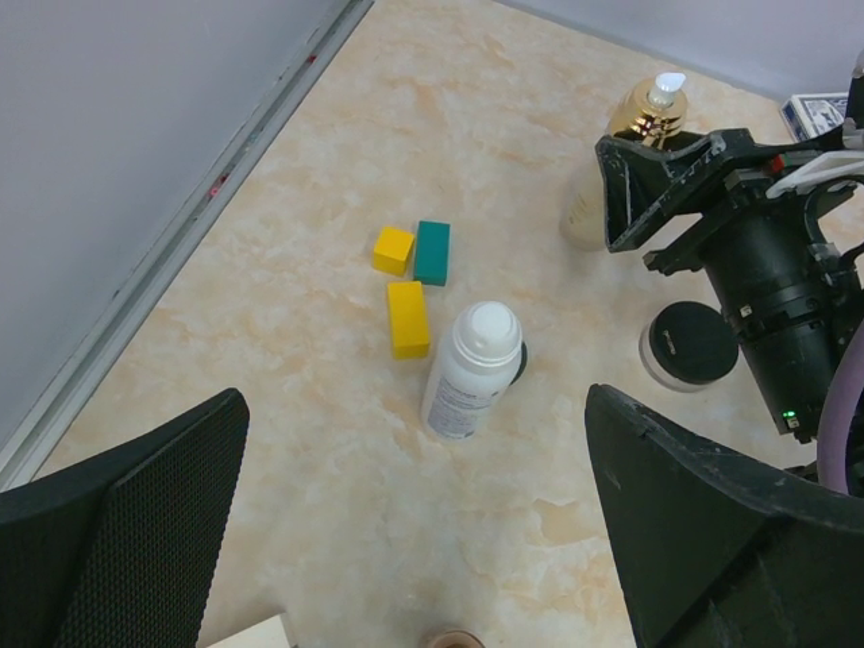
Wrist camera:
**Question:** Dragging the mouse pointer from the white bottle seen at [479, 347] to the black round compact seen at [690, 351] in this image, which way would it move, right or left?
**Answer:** Right.

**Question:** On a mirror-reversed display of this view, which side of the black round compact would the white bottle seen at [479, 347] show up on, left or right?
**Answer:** Right.

